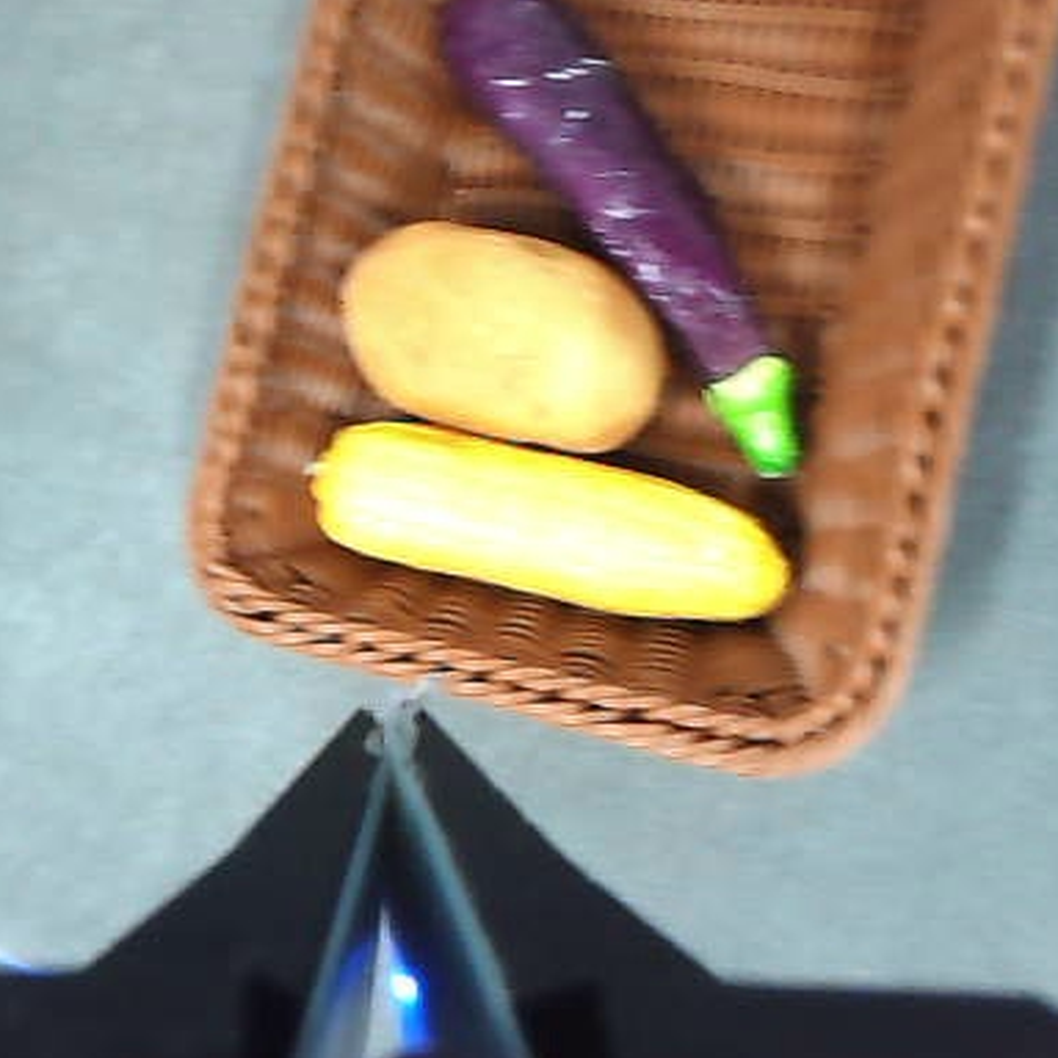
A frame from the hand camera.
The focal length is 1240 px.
### What's the span of the orange-brown potato along its longest direction? No need to be exact.
9 cm

### camera to the wicker basket at column 937, row 252 distance pls
No need to be exact.
30 cm

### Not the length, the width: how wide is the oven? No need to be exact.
I'd need a view that shows the oven, and this one doesn't.

